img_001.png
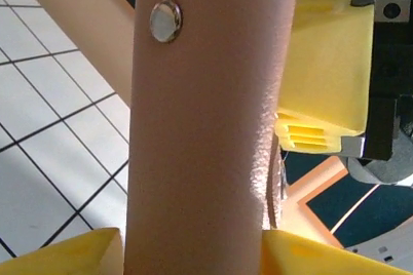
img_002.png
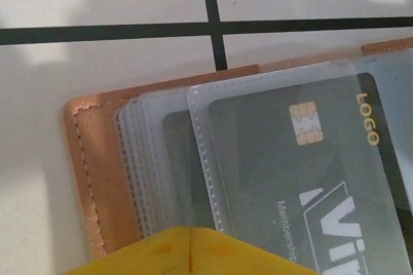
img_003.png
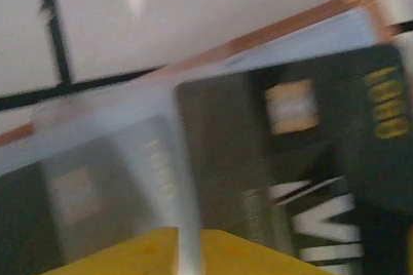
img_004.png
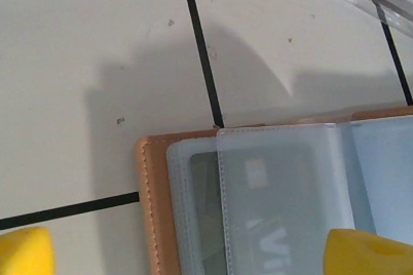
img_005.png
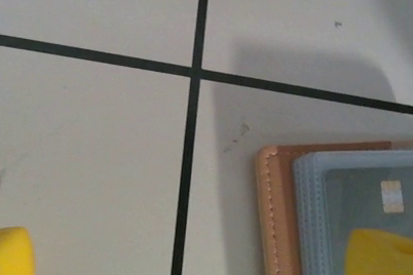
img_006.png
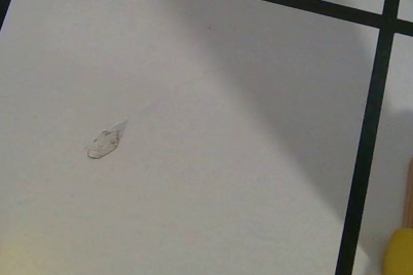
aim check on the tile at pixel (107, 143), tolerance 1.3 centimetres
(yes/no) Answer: no
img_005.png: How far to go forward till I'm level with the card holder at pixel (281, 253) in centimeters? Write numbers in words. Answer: three centimetres
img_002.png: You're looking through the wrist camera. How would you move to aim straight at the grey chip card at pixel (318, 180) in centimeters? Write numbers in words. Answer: right by four centimetres, up by zero centimetres
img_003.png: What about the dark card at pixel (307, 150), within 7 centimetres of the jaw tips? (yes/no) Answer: yes
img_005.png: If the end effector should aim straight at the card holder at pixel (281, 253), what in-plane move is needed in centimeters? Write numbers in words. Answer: right by three centimetres, down by four centimetres
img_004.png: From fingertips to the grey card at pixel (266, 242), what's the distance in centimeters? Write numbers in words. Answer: seven centimetres
